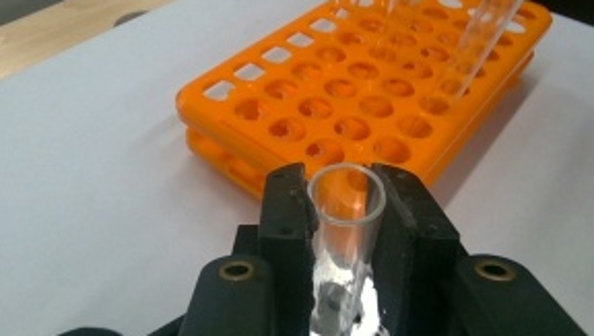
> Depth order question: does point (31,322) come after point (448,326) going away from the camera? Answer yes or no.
yes
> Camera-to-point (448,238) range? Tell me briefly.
Somewhere near 3.0 in.
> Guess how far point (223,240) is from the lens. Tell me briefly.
8.9 in from the camera.
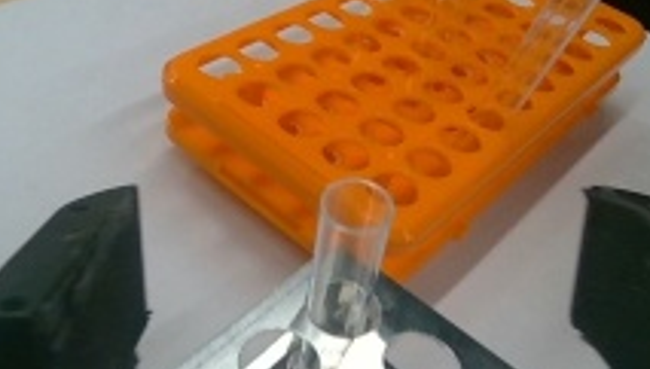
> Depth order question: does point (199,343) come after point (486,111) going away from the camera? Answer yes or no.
no
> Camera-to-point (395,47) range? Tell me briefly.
Somewhere near 12.0 in.
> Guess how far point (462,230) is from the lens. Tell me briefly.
10.6 in from the camera.
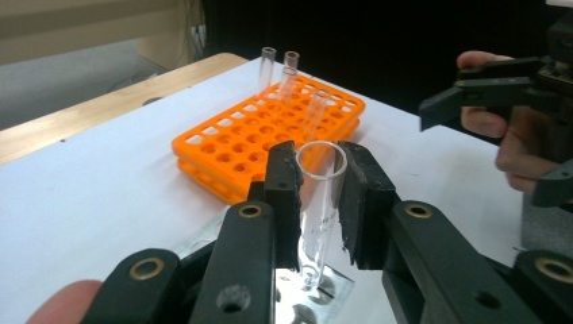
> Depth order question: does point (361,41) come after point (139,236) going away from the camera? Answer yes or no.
yes
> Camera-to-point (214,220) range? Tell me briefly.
Somewhere near 11.4 in.
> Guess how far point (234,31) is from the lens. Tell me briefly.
54.2 in from the camera.
